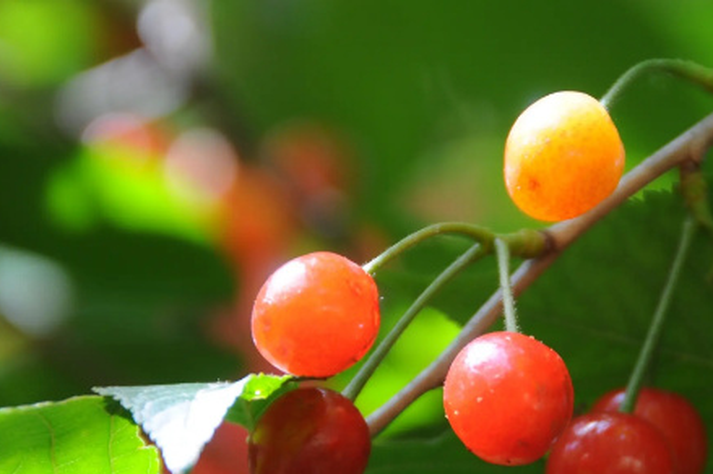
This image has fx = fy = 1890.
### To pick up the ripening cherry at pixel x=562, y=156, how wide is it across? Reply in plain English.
The ripening cherry at pixel x=562, y=156 is roughly 1.3 cm across.

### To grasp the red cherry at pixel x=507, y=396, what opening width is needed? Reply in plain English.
The red cherry at pixel x=507, y=396 measures 1.3 cm across.

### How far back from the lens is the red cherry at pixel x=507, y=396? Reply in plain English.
The distance between the camera and the red cherry at pixel x=507, y=396 comes out to 18.7 cm.

